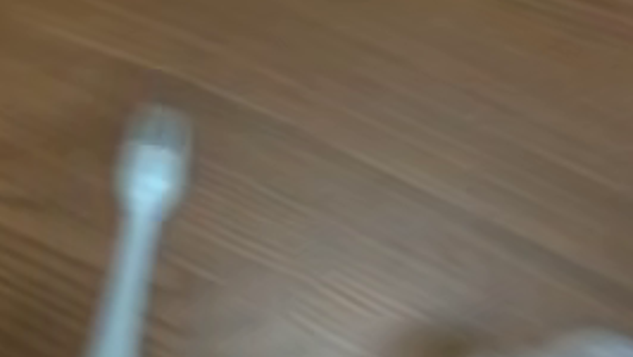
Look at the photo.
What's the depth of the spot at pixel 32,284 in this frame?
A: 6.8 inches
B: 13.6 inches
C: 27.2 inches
B
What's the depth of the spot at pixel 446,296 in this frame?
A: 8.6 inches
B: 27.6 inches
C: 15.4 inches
C
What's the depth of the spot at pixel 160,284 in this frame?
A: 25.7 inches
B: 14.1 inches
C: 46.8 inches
B
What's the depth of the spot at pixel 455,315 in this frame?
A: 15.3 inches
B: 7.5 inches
A
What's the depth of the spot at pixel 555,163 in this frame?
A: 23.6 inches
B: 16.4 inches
B
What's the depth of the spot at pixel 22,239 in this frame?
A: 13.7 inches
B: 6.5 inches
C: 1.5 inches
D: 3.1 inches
A
